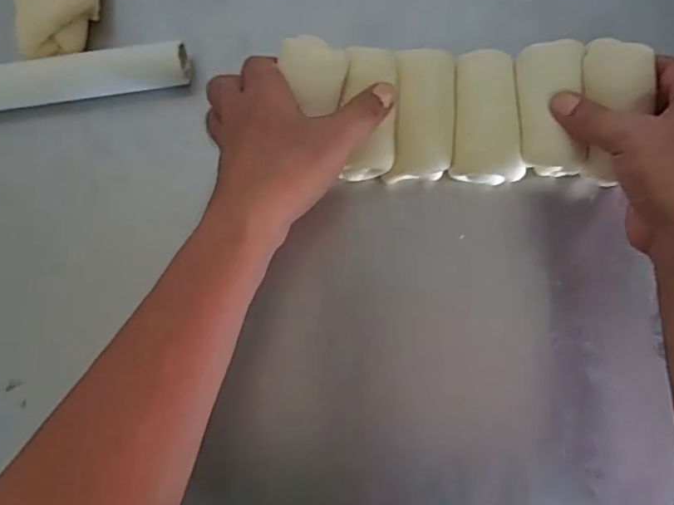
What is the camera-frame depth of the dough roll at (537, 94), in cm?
39.4
